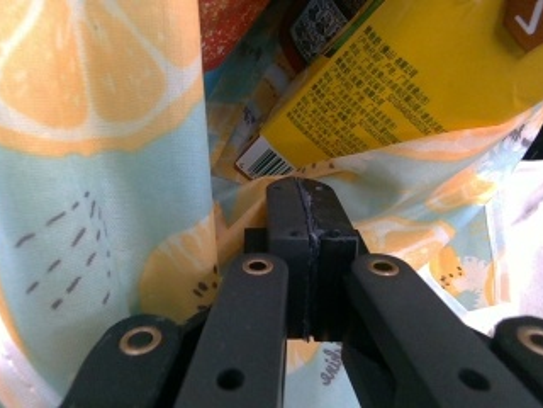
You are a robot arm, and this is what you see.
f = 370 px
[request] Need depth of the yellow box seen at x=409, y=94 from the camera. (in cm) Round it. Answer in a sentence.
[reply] The yellow box seen at x=409, y=94 has a depth from the camera of 9 centimeters.
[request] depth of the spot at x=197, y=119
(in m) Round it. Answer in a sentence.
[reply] The spot at x=197, y=119 appears at a camera distance of 0.08 meters.
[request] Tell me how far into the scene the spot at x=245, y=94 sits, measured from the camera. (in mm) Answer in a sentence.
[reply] The spot at x=245, y=94 lies at roughly 148 millimeters from the camera.
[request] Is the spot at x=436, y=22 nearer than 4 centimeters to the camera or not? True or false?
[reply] false
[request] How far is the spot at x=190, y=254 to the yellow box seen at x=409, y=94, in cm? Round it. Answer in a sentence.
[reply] The direct distance between the spot at x=190, y=254 and the yellow box seen at x=409, y=94 works out to 6 centimeters.
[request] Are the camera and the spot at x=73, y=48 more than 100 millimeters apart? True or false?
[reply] false
